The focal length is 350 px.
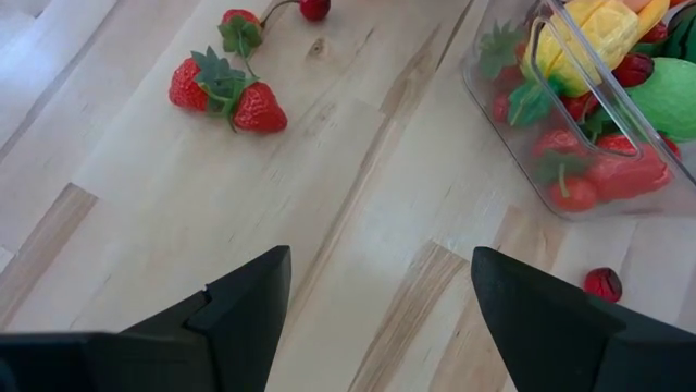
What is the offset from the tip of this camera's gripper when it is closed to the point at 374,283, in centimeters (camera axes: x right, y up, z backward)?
(0.5, -3.5, -11.8)

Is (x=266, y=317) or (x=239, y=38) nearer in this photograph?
(x=266, y=317)

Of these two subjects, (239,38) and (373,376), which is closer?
(373,376)

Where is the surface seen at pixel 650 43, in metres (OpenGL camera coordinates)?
(0.204, 0.107, -0.237)

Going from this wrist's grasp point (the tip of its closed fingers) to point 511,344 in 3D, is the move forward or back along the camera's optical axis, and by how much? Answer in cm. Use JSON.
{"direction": "back", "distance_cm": 2.5}

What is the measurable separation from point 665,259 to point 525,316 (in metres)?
0.243

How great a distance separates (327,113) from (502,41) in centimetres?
12.3

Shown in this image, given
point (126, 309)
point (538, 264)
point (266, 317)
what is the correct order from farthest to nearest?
1. point (538, 264)
2. point (126, 309)
3. point (266, 317)

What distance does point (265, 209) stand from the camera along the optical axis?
232mm

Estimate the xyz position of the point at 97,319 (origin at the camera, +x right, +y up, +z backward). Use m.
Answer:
(-0.155, -0.073, -0.213)

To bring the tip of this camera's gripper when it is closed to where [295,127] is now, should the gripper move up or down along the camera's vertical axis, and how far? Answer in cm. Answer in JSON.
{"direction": "up", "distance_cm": 6.8}

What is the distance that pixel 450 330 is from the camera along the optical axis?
225mm

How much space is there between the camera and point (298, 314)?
0.221 m

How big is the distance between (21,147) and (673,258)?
448mm

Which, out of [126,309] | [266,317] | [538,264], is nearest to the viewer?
[266,317]

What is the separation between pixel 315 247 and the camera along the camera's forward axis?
0.753ft

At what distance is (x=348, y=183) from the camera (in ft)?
0.782

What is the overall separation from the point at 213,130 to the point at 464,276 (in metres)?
0.195

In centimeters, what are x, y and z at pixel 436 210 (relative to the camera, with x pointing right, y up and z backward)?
(5.8, -0.7, -23.9)

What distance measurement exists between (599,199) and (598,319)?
7.93 inches

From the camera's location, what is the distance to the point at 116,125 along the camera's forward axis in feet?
0.771

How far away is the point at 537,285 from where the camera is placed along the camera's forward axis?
77mm

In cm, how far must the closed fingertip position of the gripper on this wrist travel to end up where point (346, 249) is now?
12.2

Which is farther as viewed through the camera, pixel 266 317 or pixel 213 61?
pixel 213 61

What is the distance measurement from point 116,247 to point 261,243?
0.091 meters

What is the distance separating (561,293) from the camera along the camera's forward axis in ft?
0.241

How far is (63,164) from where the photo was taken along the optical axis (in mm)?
228
